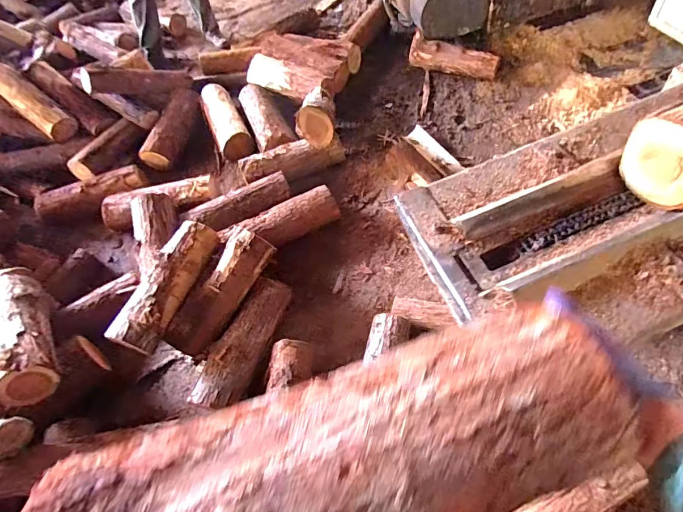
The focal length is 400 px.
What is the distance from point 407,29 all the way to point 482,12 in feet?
1.612

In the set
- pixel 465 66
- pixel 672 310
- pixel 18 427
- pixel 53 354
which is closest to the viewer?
pixel 672 310

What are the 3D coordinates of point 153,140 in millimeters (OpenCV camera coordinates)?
(-932, -582, 2102)

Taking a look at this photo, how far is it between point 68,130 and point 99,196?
1.474 feet

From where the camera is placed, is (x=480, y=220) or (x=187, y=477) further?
(x=480, y=220)

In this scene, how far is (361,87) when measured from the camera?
228.7cm

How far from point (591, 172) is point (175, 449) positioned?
2.355 feet

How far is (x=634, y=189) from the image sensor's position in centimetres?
63.7

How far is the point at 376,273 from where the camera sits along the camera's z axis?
164.5cm

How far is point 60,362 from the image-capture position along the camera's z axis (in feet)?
4.805

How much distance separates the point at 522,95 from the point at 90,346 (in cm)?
227.0

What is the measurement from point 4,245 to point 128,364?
94.6 centimetres

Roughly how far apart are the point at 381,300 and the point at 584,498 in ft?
2.876

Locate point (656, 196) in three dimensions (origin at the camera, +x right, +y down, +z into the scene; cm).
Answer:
(50.2, -9.5, 60.6)

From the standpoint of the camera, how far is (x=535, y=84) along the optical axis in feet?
6.898

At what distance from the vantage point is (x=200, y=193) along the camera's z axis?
1.939 meters

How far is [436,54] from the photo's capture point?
7.240 ft

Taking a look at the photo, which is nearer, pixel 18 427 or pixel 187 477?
pixel 187 477

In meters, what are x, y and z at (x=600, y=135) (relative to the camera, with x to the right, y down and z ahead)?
(0.497, -0.231, 0.735)

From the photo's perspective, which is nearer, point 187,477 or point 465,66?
point 187,477

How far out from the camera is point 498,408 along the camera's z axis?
298 millimetres

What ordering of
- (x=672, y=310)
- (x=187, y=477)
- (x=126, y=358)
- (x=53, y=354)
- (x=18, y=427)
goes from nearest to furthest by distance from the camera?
(x=187, y=477) → (x=672, y=310) → (x=18, y=427) → (x=53, y=354) → (x=126, y=358)

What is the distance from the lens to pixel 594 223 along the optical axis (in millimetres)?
627
